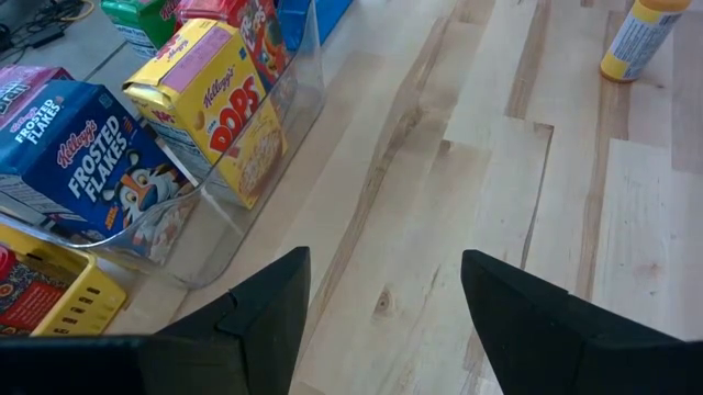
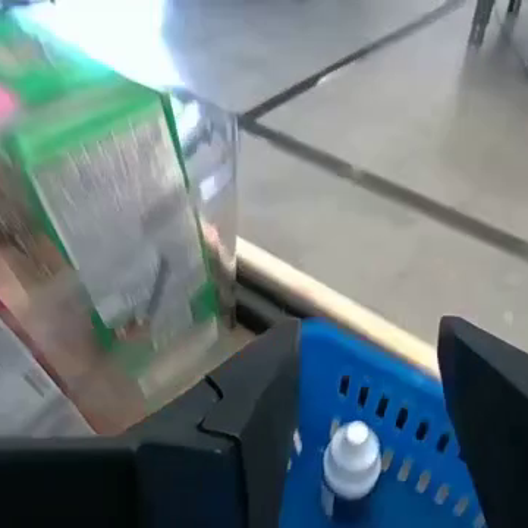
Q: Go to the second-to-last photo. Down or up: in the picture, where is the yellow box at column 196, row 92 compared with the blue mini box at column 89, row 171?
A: Up.
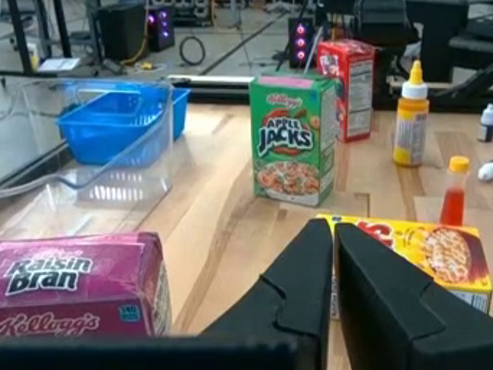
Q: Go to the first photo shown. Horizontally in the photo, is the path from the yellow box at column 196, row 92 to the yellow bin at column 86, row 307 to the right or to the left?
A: Left.
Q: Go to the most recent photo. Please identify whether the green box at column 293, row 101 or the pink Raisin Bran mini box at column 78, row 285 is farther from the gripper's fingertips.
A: The green box.
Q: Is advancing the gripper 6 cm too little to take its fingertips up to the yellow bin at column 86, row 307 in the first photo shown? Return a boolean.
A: True
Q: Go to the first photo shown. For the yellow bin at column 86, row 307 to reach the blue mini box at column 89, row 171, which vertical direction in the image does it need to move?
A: Up.
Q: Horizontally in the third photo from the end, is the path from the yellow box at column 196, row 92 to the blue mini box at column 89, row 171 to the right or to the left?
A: Left.
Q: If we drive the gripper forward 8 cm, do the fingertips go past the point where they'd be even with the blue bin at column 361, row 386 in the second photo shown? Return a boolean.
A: True
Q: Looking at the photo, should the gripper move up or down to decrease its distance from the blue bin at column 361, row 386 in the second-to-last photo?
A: Down.
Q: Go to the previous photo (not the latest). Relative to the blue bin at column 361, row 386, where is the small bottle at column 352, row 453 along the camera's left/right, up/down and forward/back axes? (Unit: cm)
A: 0.4 cm left, then 1.6 cm down, then 1.6 cm back.
